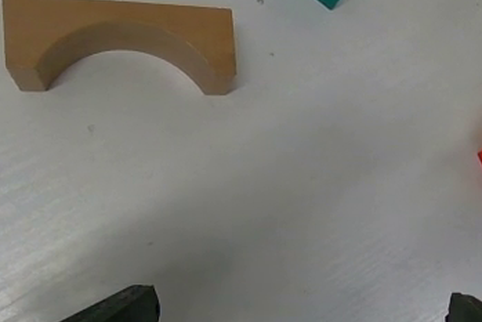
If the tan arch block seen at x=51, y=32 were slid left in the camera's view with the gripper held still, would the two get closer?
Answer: no
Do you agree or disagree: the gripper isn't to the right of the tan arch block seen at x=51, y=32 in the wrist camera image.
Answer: disagree
